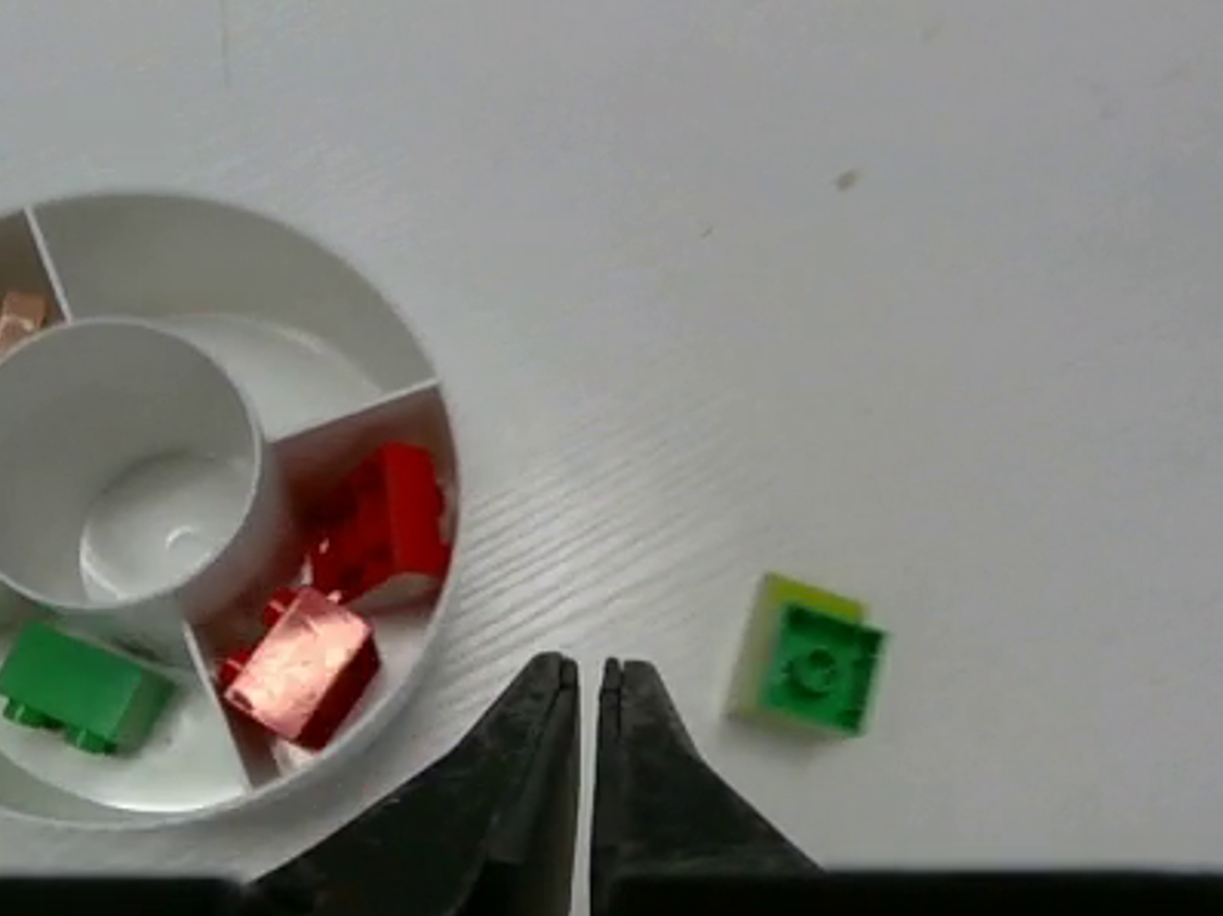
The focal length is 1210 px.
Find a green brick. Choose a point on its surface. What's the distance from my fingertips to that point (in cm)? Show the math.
Where the fingertips would meet: pixel (591, 685), depth ≈ 14.9 cm
Green brick: pixel (81, 680), depth ≈ 28.5 cm
Ahead = object depth − fingertip depth = 28.5 − 14.9 = 13.6 cm
Right of the fingertips ≈ -12.6 cm
Down from the fingertips ≈ 1.4 cm
Distance = √(ahead² + right² + down²) = √(13.6² + (-12.6)² + 1.4²) = 18.6 cm
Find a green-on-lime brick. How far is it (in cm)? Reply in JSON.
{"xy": [812, 662], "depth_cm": 34.6}
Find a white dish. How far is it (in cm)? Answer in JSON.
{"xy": [136, 201], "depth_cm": 28.0}
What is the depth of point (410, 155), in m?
0.396
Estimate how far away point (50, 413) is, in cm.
26.4
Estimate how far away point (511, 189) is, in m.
0.399
